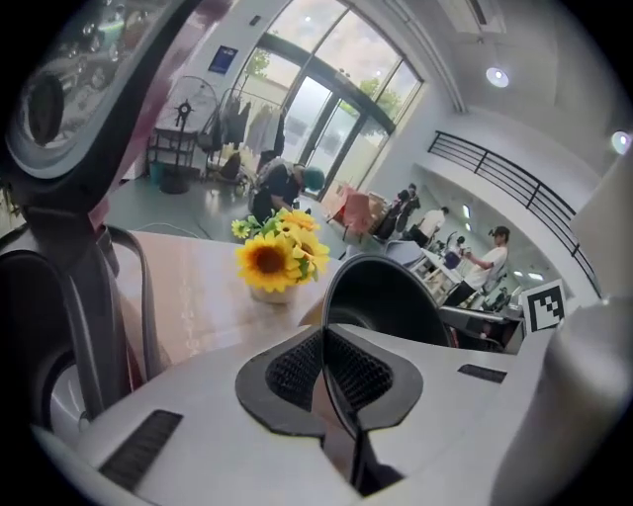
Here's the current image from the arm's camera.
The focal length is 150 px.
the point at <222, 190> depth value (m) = 2.02
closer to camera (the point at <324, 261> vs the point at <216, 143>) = point at <324, 261>
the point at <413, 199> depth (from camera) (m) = 2.96
